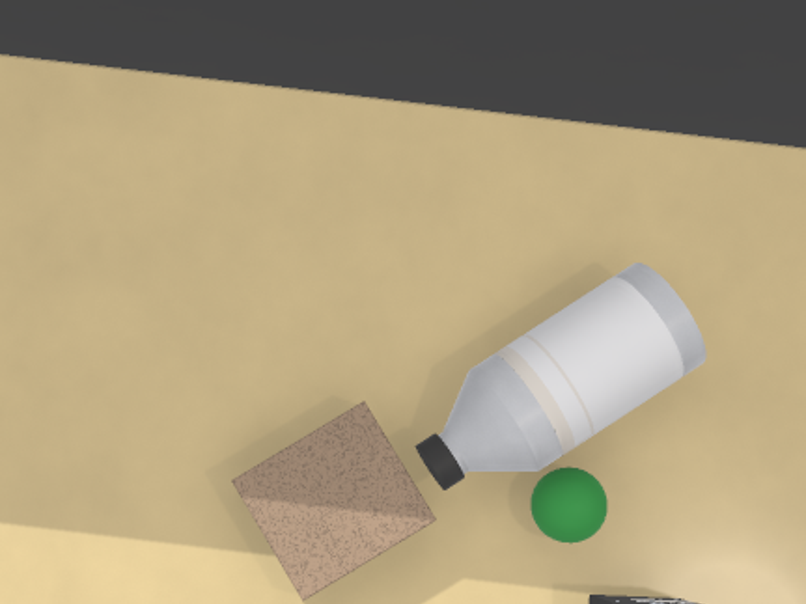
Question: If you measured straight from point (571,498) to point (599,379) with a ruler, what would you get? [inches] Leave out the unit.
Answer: 2.7

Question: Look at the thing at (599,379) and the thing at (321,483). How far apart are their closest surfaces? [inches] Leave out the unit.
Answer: 0.5

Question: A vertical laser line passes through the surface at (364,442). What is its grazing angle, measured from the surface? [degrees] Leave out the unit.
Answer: 90

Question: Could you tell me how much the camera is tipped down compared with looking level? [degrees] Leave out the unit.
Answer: 80

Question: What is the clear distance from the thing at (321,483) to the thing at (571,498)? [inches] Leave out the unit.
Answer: 2.2

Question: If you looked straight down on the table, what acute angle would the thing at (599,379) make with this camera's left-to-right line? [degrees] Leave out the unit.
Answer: 33

